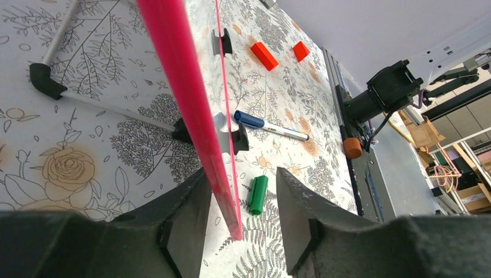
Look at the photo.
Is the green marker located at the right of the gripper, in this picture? yep
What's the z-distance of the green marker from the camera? around 248 mm
